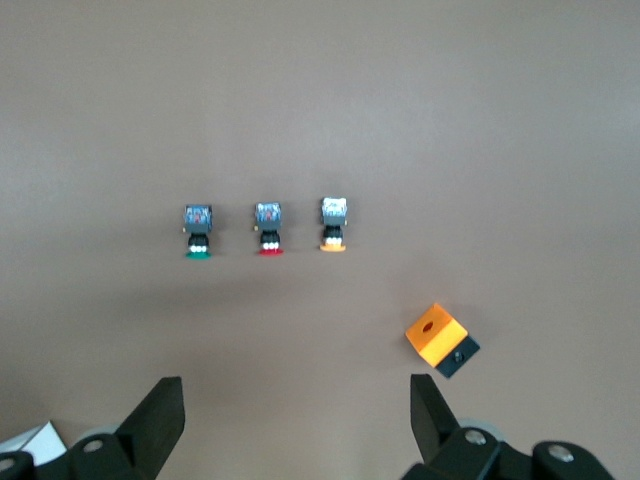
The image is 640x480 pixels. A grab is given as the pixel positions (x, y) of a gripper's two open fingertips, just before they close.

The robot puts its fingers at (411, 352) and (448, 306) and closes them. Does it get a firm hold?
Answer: Yes

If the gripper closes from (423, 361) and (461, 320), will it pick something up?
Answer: Yes

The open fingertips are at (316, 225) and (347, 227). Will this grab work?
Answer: Yes

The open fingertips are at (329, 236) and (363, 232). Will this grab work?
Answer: No

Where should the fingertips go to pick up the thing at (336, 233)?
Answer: [[315, 222], [349, 223]]

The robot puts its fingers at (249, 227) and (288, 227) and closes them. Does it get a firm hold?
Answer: Yes

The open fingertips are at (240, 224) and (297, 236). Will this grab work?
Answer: Yes

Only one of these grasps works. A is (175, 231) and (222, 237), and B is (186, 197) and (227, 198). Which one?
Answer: A

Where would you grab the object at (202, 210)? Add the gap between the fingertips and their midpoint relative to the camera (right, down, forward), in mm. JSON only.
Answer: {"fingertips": [[179, 229], [220, 231]], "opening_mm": 59, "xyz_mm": [-182, -16, 573]}

